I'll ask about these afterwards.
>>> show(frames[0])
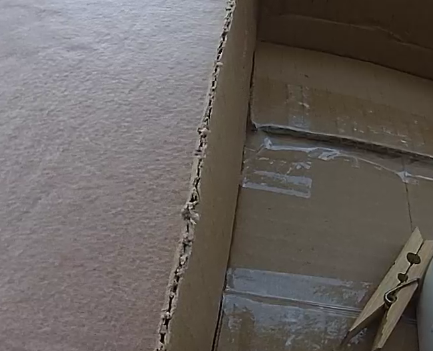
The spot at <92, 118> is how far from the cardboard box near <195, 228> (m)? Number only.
0.128
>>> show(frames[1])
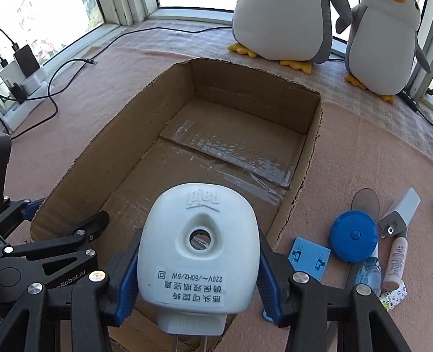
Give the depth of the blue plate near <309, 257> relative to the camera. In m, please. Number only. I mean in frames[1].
0.172
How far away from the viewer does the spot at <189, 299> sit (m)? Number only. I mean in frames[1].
0.069
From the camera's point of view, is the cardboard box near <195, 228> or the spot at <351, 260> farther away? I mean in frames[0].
spot at <351, 260>
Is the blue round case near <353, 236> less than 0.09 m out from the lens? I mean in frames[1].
nope
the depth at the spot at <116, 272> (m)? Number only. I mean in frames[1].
0.074
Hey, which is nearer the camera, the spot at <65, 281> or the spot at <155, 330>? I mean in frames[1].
spot at <65, 281>
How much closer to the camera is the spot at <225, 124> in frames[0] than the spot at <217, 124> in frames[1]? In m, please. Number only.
0.124
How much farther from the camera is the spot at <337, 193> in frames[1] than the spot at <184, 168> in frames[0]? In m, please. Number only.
0.033
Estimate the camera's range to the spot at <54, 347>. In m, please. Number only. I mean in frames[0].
0.122
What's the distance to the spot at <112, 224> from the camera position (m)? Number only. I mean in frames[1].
0.195
